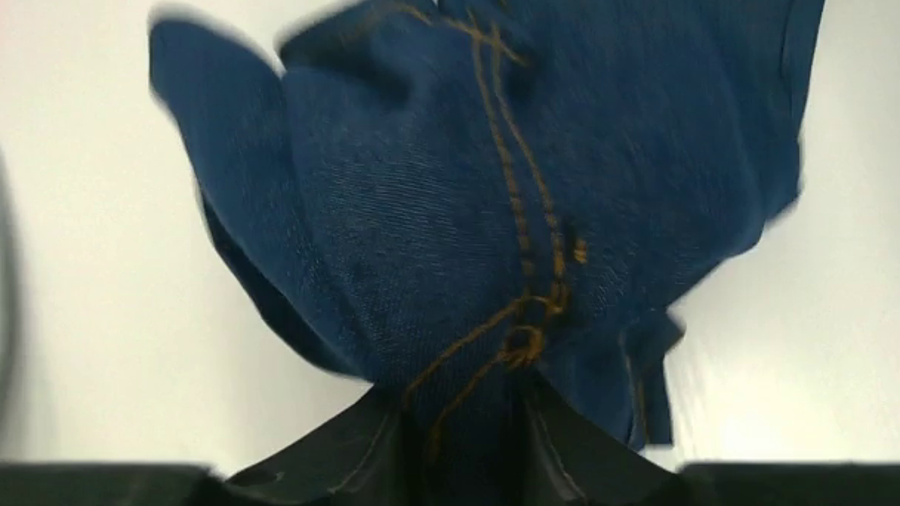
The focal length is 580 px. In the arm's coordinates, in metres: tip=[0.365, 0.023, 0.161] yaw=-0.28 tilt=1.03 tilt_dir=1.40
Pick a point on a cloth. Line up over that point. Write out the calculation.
Cloth: pixel (489, 160)
Going straight down, the gripper lands at: (465, 376)
Gap right in the image ≈ 0.009 m
Gap up in the image ≈ 0.052 m
Image right, in the arm's axes = (cos(yaw), sin(yaw)) = (cos(-0.28), sin(-0.28)) = (0.961, -0.276)
Image up, in the arm's axes = (-sin(yaw), cos(yaw)) = (0.276, 0.961)
Move = gap right × image right + gap up × image up = 0.009 × (0.961, -0.276) + 0.052 × (0.276, 0.961) = (0.023, 0.047) m
New position = tip + move = (0.365, 0.023) + (0.023, 0.047) = (0.388, 0.070) m
Length of the move = √(0.023² + 0.047²) = 0.052 m
Lined up before the move (within 0.02 m)? 0.052 ≥ 0.02, so no
